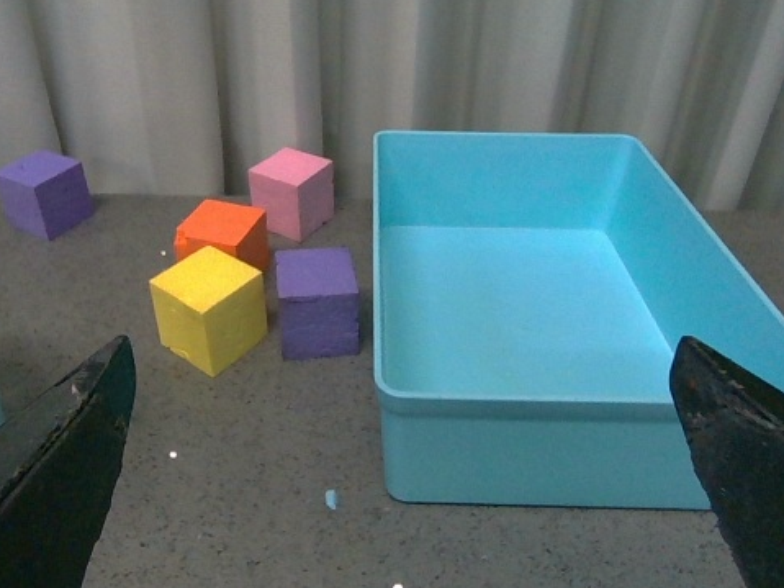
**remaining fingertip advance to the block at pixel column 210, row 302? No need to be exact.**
It's 28 centimeters.

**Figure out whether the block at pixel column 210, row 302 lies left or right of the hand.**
That's left.

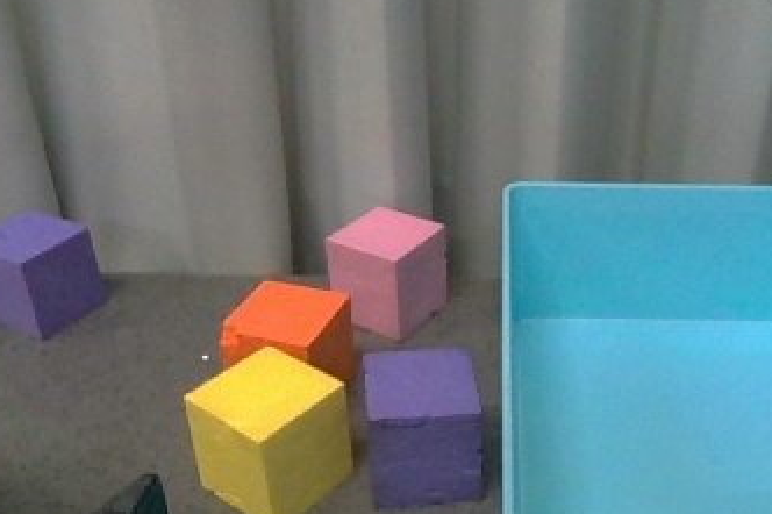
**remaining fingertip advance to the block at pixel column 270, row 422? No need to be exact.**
It's 28 centimeters.

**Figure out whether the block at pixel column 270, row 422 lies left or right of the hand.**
That's left.

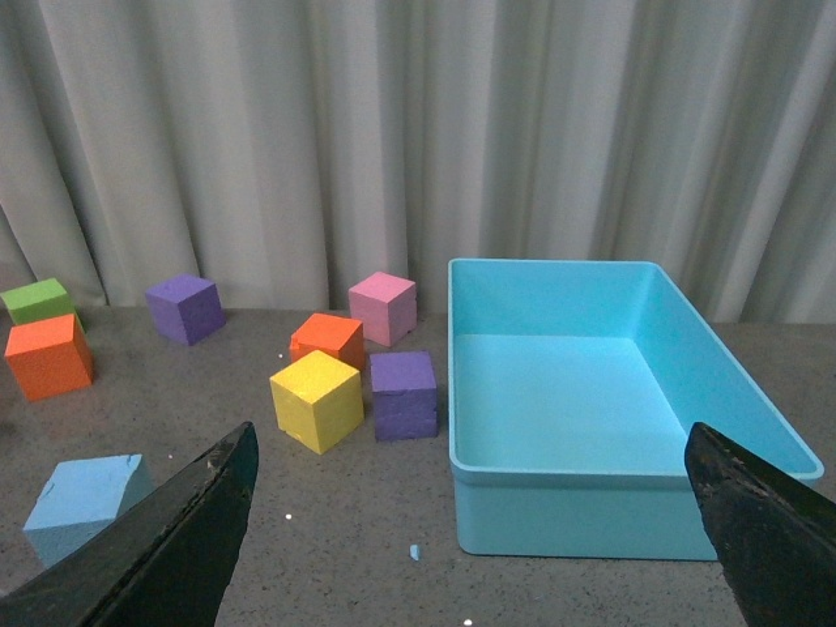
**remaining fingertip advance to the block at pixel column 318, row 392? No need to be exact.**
It's 28 centimeters.

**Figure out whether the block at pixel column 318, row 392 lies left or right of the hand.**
That's left.

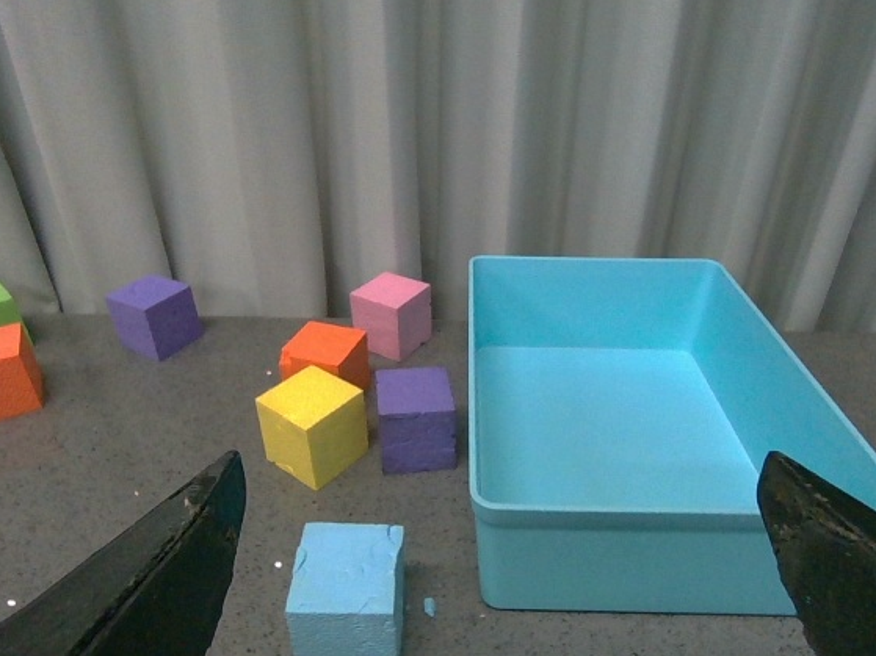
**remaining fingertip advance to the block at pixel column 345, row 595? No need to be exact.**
It's 14 centimeters.

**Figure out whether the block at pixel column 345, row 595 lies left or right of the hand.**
That's left.

